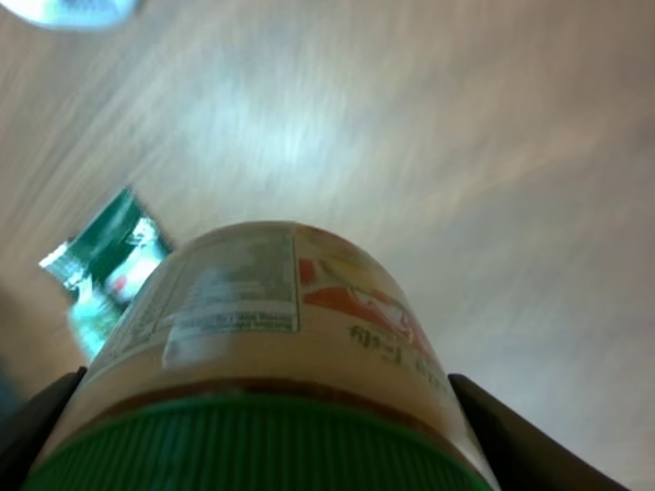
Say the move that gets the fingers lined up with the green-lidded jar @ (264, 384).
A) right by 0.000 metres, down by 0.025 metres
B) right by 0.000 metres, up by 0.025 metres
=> B
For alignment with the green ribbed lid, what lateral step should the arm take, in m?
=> Left by 0.005 metres
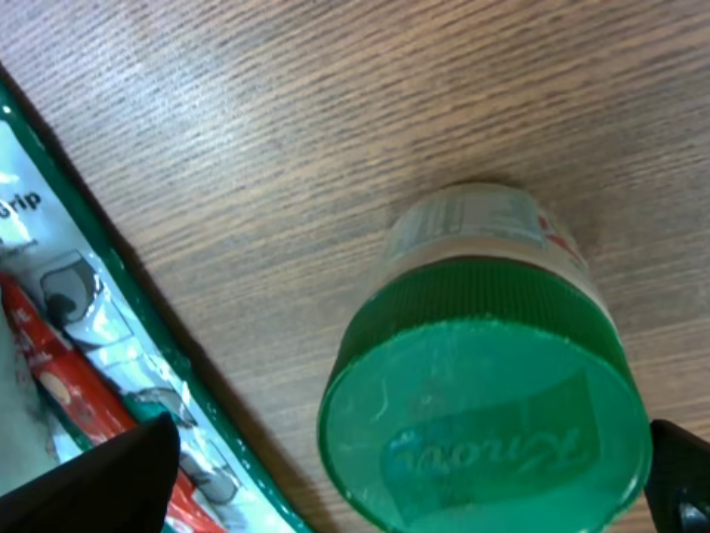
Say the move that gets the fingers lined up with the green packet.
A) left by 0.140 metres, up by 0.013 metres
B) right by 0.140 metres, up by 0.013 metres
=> A
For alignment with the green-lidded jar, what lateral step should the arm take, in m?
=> Right by 0.014 metres
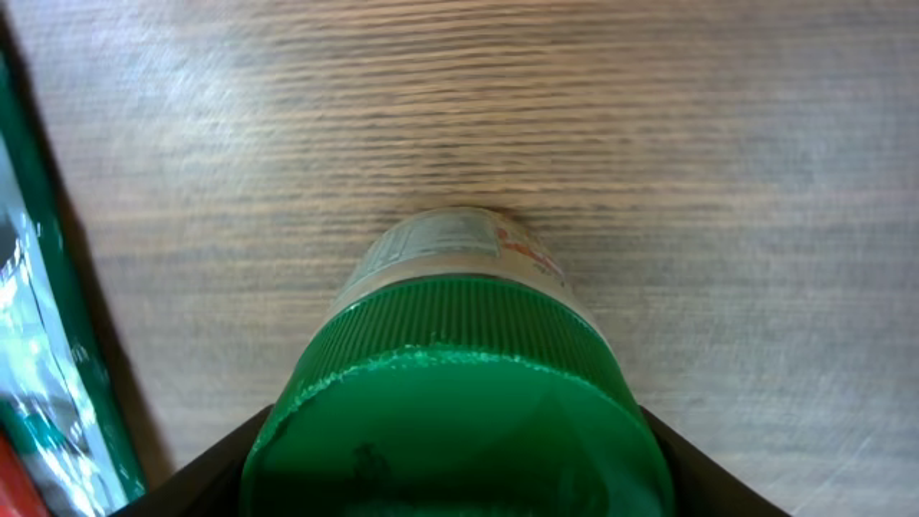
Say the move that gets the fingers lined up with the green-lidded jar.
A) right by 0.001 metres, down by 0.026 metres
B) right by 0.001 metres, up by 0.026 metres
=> B
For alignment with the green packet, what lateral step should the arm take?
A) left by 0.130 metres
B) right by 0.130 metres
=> A
